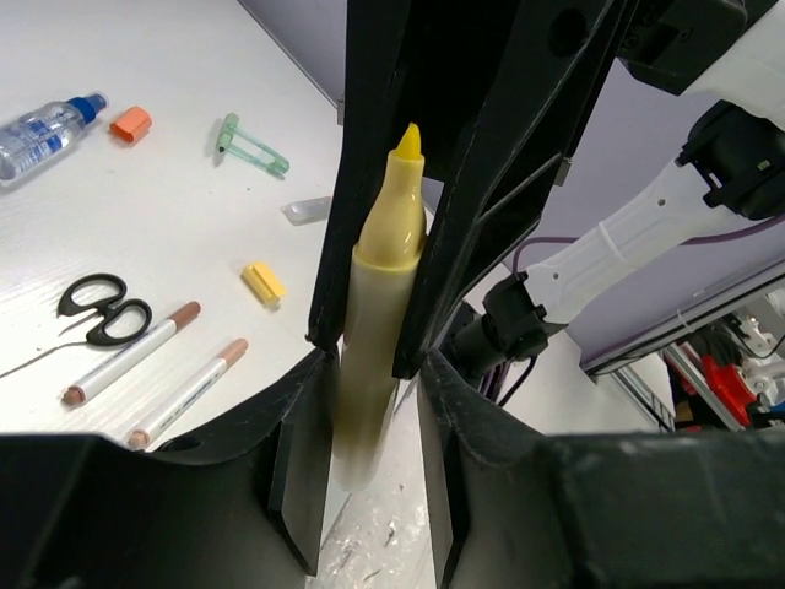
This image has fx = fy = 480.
Q1. Would a hand coming straight in from the right edge of the frame pass the small yellow cap near (407,150)'s horizontal position before reaching the yellow eraser's?
A1. Yes.

Q2. If a cursor moved straight across the picture from left to right, would it pass the yellow eraser before the small yellow cap near (407,150)?
A2. Yes.

Q3. Consider two claims. First: the yellow eraser is farther from the lens than the small yellow cap near (407,150). Second: the small yellow cap near (407,150) is farther from the lens than the yellow eraser. Which one is wrong, the first claim or the second claim?
A3. The second claim.

Q4. Flicking between left and right images of a stereo camera here, which would appear to jump less: the yellow eraser or the small yellow cap near (407,150)?
A4. The yellow eraser.

